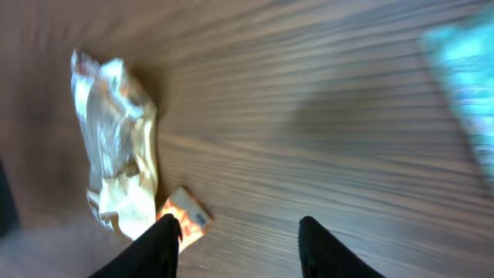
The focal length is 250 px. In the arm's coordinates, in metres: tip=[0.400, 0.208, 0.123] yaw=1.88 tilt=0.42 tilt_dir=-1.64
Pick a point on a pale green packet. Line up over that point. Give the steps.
Pale green packet: pixel (458, 45)
Where the gripper would land: (304, 141)
Error right in the image ≈ 0.090 m
Error up in the image ≈ 0.073 m
Image right, in the arm's axes = (cos(yaw), sin(yaw)) = (cos(1.88), sin(1.88)) = (-0.304, 0.953)
Image up, in the arm's axes = (-sin(yaw), cos(yaw)) = (-0.953, -0.304)
Move = error right × image right + error up × image up = 0.090 × (-0.304, 0.953) + 0.073 × (-0.953, -0.304) = (-0.097, 0.064) m
Goal = tip + move = (0.400, 0.208) + (-0.097, 0.064) = (0.303, 0.272) m
Length of the move = √((-0.097)² + 0.064²) = 0.116 m
Lined up already (within 0.02 m)? 0.116 ≥ 0.02, so no
